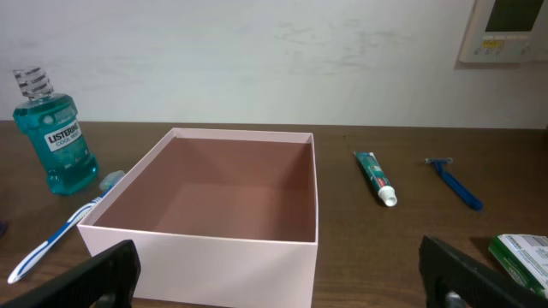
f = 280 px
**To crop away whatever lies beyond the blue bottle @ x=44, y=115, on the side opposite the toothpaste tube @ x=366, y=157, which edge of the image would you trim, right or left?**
left

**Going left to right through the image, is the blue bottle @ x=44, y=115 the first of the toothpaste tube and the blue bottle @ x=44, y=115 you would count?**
yes

